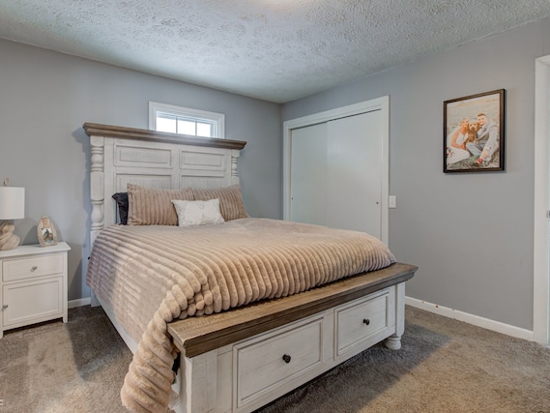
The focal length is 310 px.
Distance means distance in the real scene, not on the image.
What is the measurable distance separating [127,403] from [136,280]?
1.93ft

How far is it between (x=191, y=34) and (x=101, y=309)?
2.46m

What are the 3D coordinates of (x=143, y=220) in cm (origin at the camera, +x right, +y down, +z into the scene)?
(-114, 12, 262)

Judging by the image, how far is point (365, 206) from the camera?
3.36m

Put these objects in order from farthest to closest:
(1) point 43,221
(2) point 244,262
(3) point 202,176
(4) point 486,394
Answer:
(3) point 202,176 > (1) point 43,221 > (4) point 486,394 > (2) point 244,262

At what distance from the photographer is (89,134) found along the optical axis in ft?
8.82

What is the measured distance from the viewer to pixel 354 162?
347 cm

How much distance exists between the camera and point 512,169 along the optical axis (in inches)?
92.1

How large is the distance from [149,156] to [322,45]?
1.93m

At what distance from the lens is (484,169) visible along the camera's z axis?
246 cm

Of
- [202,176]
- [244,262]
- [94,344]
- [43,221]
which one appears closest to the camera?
[244,262]

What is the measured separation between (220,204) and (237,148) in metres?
0.90

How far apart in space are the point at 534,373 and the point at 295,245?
5.24ft

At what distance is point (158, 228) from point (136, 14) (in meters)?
1.54

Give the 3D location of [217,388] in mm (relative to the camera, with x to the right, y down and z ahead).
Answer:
(-229, 713, 1191)

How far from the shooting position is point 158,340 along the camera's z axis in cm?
111

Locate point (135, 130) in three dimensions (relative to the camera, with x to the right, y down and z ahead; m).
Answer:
(-1.33, -0.73, 2.87)

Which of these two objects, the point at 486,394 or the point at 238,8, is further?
the point at 238,8

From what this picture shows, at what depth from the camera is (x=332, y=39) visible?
248 centimetres

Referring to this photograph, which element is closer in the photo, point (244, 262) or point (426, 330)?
point (244, 262)

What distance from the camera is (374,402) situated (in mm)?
1521

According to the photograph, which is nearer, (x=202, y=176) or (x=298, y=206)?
(x=202, y=176)

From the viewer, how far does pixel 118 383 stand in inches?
63.6
